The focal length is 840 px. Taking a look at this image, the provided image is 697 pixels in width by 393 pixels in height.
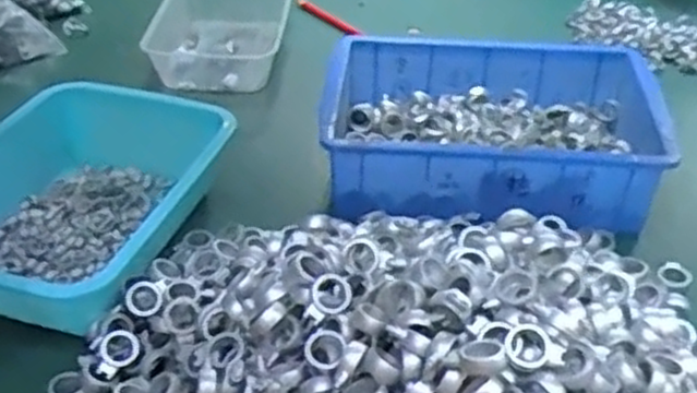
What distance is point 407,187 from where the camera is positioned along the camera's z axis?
77.4 cm

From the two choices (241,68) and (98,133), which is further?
(241,68)

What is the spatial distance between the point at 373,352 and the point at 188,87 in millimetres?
626

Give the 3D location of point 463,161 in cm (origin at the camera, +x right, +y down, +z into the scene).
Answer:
(9.9, -3.1, 73.1)

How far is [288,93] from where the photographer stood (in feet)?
3.411

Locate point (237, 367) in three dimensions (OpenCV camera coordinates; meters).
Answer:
(-0.073, 0.112, 0.547)

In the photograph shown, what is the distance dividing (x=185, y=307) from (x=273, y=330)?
0.316 feet

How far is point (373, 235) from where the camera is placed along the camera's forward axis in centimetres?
62.4

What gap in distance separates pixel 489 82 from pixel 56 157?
1.470ft

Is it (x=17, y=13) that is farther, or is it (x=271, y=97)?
(x=17, y=13)

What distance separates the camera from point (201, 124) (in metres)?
0.894

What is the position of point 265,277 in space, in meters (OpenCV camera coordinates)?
(-0.061, 0.060, 0.620)

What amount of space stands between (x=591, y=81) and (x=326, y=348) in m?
0.468

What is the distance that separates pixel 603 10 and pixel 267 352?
0.711 m

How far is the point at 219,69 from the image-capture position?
1041 mm

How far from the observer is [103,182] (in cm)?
84.5

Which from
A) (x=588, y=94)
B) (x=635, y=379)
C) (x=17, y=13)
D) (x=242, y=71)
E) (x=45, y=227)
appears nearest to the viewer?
(x=635, y=379)

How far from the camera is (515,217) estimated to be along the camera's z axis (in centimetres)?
59.8

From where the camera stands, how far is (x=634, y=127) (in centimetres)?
85.9

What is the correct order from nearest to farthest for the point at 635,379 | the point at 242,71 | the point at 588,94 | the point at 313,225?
the point at 635,379
the point at 313,225
the point at 588,94
the point at 242,71

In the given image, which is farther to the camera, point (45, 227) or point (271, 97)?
point (271, 97)

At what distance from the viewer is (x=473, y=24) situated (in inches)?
51.22

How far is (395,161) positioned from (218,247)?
17.7 centimetres
